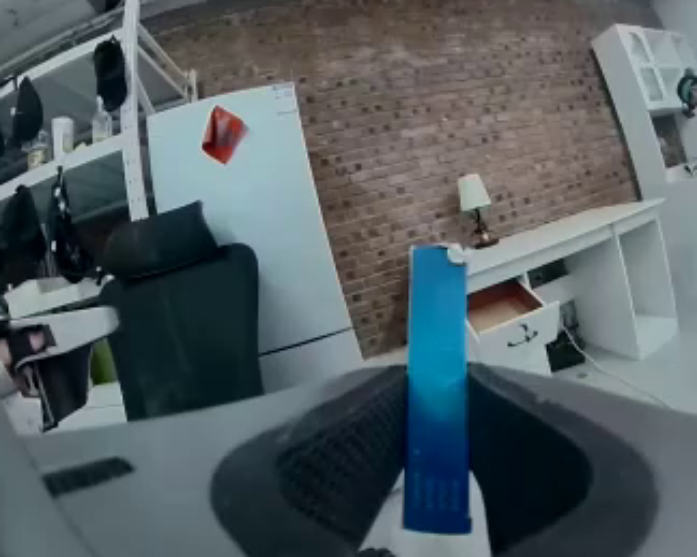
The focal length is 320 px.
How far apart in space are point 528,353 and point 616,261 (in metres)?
0.689

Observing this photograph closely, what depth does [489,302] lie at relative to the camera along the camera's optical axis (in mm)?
1244

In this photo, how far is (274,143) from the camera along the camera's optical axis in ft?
3.232

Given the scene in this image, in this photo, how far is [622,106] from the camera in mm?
1421

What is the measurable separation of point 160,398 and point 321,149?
1.257 meters

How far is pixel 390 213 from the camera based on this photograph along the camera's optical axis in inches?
63.69

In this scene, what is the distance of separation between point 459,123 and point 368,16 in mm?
833

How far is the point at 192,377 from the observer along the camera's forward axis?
83.2 cm

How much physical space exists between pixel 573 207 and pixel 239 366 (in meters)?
1.905

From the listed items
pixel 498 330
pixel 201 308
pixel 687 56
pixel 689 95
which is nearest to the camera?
pixel 201 308

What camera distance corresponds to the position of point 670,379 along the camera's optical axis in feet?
3.013

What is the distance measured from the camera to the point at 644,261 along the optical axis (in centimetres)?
123.3

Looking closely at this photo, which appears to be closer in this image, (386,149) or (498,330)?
(498,330)

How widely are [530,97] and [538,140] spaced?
0.287 meters

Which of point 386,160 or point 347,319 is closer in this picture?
point 347,319

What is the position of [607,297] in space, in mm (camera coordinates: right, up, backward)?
(1230, -150, -1268)

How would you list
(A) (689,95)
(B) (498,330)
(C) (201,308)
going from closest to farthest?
(C) (201,308)
(B) (498,330)
(A) (689,95)

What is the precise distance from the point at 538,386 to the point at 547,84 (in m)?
2.227

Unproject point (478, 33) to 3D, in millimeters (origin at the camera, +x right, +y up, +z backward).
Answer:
(725, 1483, -1499)

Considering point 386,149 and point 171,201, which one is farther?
point 386,149

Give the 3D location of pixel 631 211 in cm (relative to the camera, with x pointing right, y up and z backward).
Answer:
(123.6, 25.0, -106.4)

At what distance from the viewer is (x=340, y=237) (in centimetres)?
162.8

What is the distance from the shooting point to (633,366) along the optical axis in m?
1.147
